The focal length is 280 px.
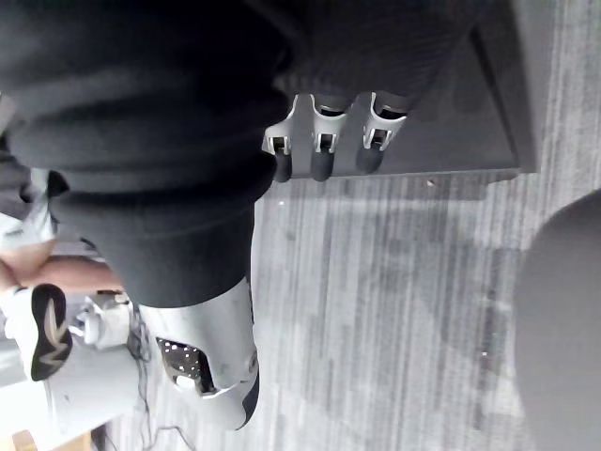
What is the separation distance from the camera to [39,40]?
70 millimetres

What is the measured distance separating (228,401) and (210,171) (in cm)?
14.5

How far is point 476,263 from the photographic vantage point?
0.54m

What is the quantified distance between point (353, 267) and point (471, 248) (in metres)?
0.26

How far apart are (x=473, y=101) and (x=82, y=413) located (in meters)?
1.74

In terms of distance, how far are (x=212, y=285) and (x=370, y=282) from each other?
0.60 meters

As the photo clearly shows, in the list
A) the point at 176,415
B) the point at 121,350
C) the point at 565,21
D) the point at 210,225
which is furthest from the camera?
the point at 121,350

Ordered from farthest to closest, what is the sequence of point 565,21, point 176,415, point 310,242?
point 176,415, point 310,242, point 565,21

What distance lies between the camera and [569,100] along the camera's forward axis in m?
0.46

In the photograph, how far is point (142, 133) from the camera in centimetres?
8.6

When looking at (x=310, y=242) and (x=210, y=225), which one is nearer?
(x=210, y=225)

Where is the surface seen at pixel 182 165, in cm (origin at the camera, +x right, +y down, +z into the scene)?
(-3.7, -2.4, 9.7)

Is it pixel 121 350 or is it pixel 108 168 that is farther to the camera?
pixel 121 350

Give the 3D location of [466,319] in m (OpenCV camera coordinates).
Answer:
(0.338, 0.165, 0.551)

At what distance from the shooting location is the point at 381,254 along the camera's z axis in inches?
26.42

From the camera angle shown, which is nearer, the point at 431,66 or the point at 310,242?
the point at 431,66

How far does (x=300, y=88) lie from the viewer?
0.13m

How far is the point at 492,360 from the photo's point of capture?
1.706 ft

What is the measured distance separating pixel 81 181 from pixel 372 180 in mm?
664

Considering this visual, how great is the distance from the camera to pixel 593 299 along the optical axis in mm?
102

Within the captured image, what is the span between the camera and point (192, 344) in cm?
14.6

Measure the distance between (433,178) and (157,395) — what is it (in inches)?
58.58

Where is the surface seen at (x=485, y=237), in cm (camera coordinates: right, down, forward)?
(36.5, 0.4, 53.6)
